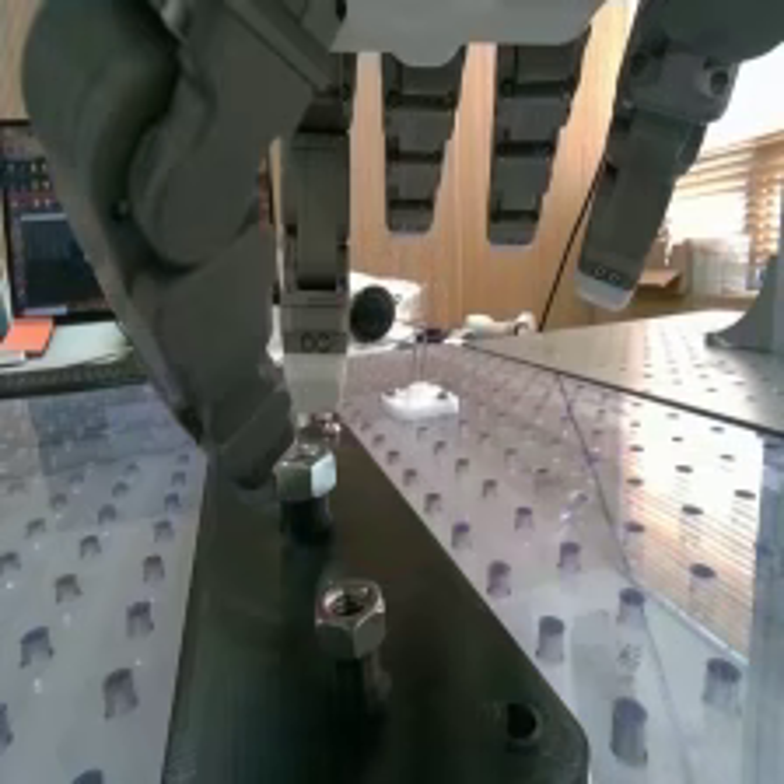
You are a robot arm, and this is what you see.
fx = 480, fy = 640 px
<question>need width of the larger-looking silver metal nut @ [351, 614]
Use a full sentence.</question>
<answer>To fit around the larger-looking silver metal nut @ [351, 614], the fingers should spread 12 mm.</answer>
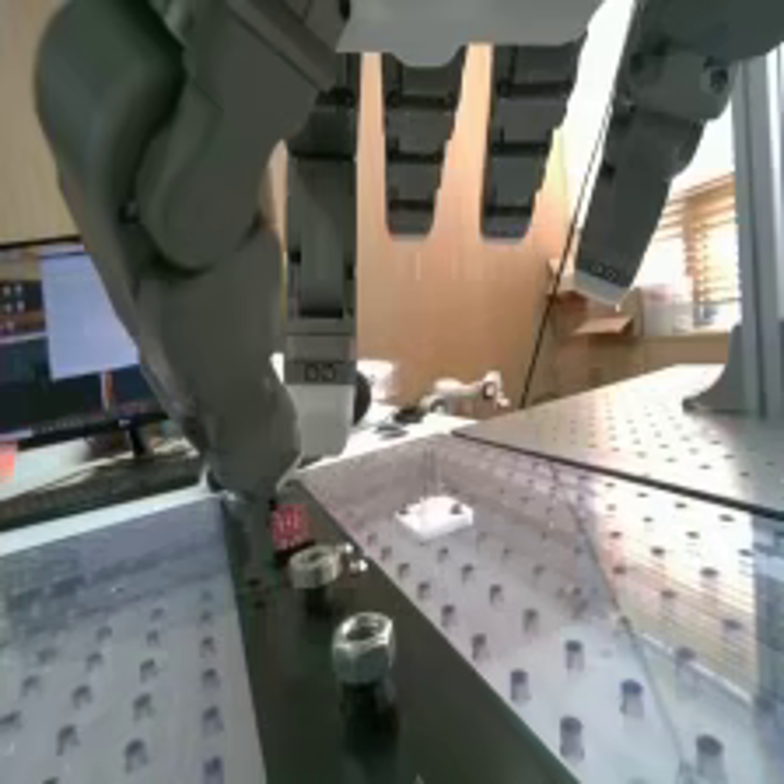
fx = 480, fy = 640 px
<question>need width of the metal nut @ [362, 645]
Use a full sentence.</question>
<answer>To fit around the metal nut @ [362, 645], the fingers should spread 19 mm.</answer>
